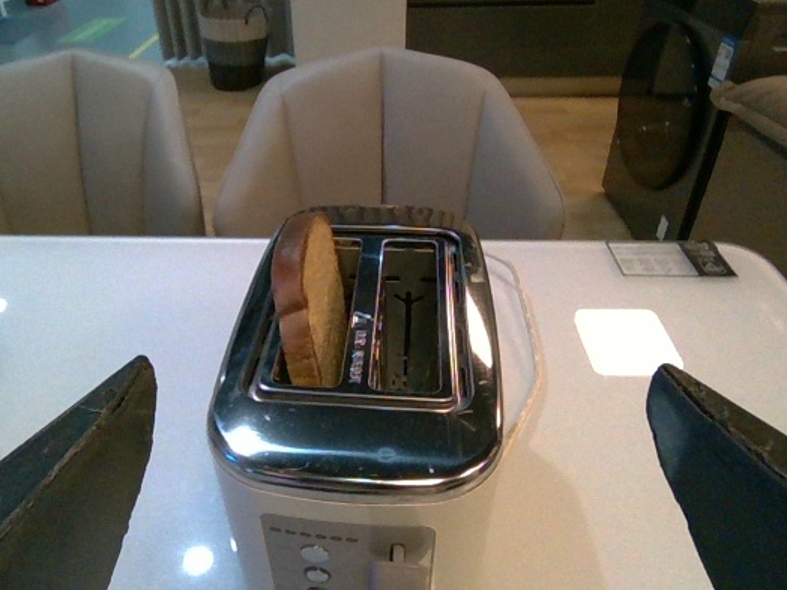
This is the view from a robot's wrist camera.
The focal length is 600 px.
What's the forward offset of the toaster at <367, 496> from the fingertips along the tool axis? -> 3.9 in.
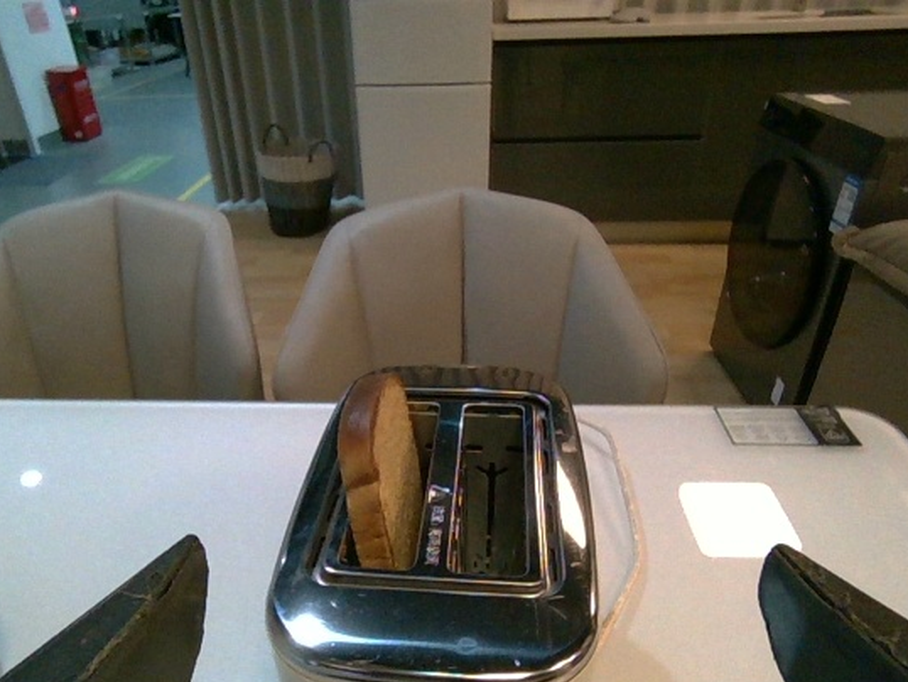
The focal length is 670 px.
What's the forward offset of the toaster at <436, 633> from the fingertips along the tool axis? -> 4.7 in.
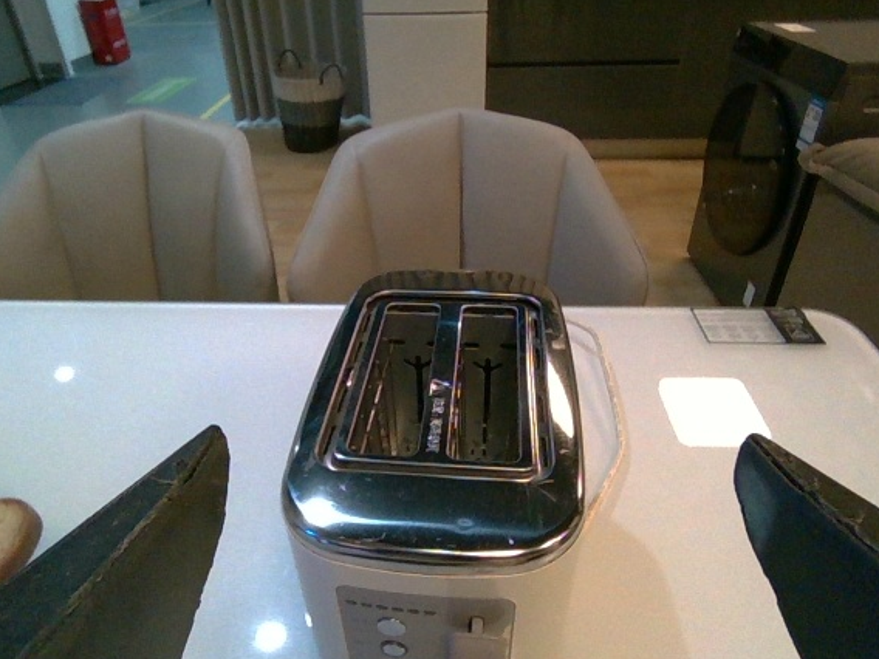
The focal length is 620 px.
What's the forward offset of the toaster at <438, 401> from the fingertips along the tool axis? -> 7.8 in.
